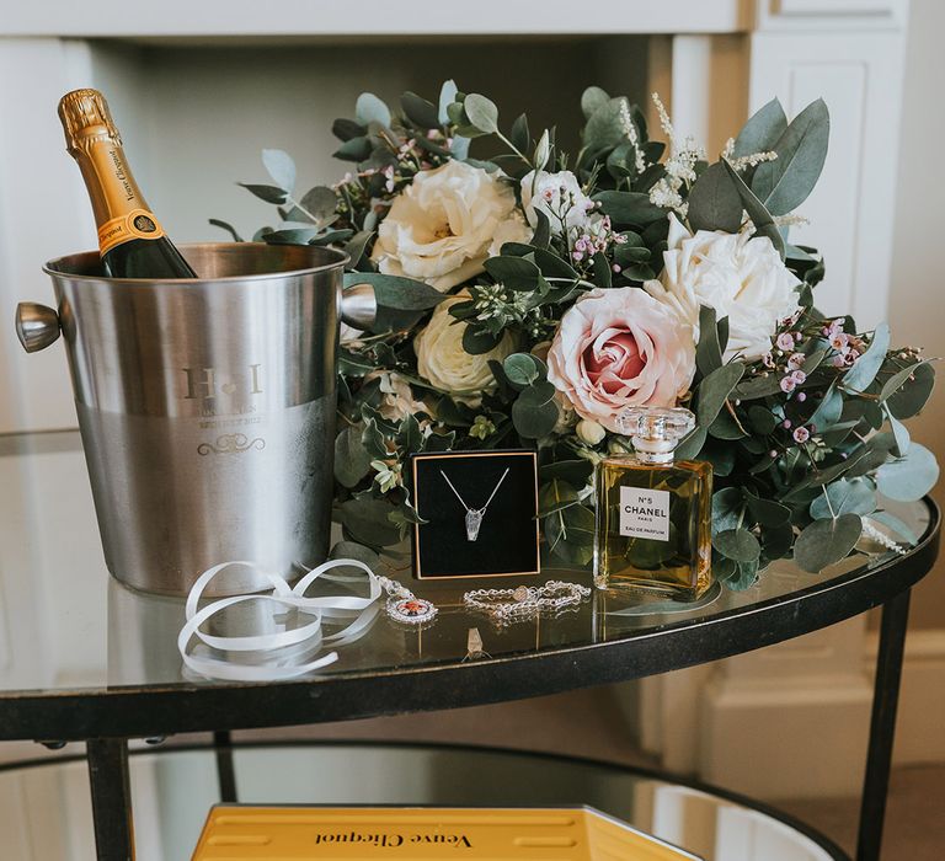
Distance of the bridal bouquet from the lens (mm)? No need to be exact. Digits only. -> 1021
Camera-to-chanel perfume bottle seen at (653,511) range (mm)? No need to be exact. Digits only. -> 987
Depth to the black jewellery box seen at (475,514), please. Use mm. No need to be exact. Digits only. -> 1018
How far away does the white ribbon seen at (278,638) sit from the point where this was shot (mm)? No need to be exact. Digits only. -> 935
